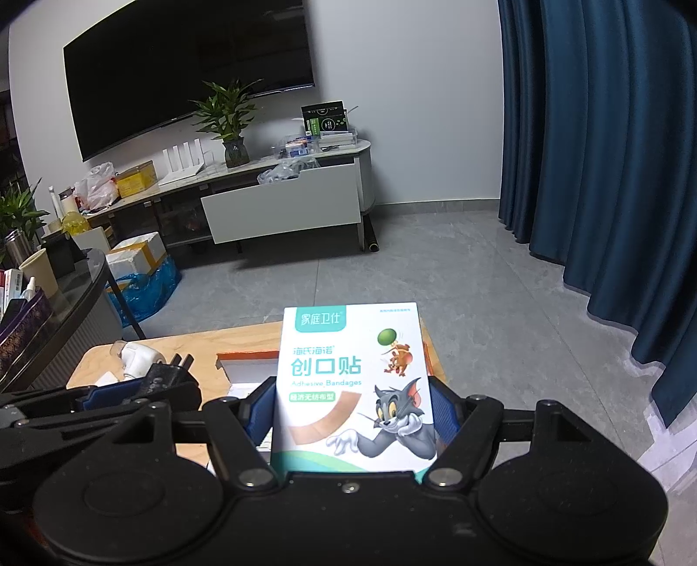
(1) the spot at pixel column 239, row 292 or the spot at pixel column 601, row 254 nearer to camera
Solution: the spot at pixel column 601, row 254
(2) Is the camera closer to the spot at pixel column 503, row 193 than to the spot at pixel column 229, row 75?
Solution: no
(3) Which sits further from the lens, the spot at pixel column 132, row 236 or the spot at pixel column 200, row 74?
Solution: the spot at pixel column 132, row 236
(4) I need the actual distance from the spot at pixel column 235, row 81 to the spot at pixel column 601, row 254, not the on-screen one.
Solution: 161.9 cm
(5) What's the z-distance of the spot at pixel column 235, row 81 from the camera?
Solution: 111.8 cm
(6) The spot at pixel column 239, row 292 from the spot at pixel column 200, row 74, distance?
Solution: 106.4 cm
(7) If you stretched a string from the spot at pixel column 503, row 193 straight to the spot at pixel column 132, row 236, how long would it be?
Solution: 182.9 cm
